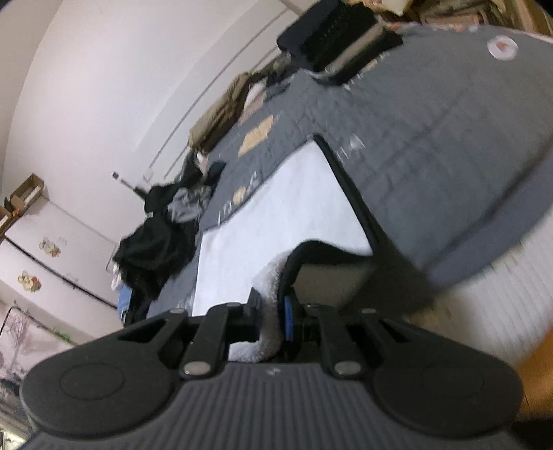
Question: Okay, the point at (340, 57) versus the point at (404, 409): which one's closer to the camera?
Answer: The point at (404, 409)

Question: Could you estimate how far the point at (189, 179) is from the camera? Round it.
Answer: Approx. 105cm

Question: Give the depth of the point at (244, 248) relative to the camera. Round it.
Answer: Approx. 55cm

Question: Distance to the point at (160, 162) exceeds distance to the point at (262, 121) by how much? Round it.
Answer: Approx. 92cm

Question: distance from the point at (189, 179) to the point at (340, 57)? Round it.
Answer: Approx. 77cm

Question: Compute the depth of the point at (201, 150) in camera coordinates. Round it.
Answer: Approx. 166cm

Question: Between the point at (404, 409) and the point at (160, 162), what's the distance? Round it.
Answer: Approx. 231cm

